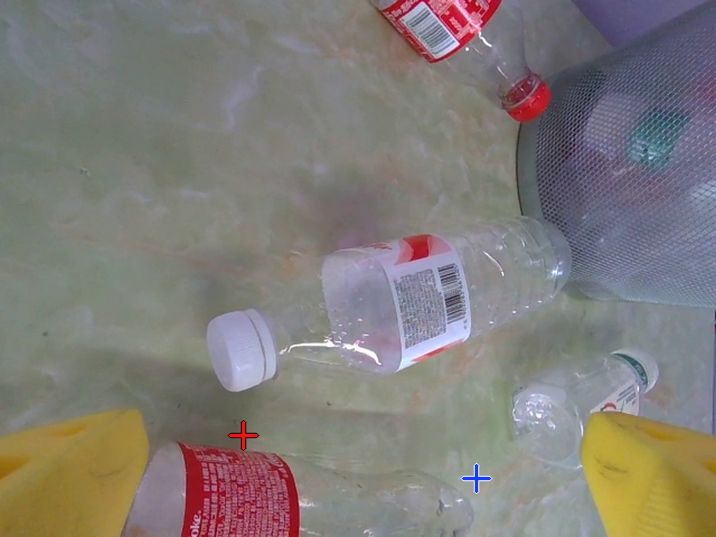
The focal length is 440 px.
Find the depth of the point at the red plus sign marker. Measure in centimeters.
~21.4 cm.
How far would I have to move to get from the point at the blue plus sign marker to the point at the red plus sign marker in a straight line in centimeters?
~18.4 cm.
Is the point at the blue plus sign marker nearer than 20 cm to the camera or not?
No.
